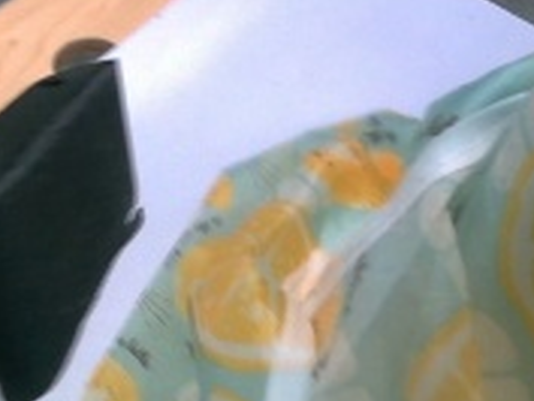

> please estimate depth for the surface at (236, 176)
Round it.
40 cm
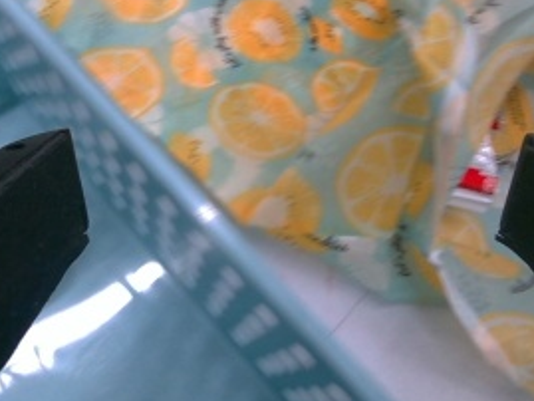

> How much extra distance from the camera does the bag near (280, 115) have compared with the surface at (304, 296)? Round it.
3 cm
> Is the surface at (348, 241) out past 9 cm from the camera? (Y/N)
Y
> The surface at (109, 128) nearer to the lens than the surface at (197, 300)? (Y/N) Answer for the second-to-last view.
Y
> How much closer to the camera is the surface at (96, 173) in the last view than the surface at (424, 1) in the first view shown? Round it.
33 cm
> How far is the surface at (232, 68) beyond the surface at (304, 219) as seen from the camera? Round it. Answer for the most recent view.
6 cm
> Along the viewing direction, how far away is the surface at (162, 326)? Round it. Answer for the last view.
18 cm
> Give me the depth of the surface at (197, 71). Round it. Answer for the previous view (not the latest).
45 cm
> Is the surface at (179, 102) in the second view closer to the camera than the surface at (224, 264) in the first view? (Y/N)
Y
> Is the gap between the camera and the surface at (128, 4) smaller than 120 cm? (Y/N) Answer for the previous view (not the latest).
Y
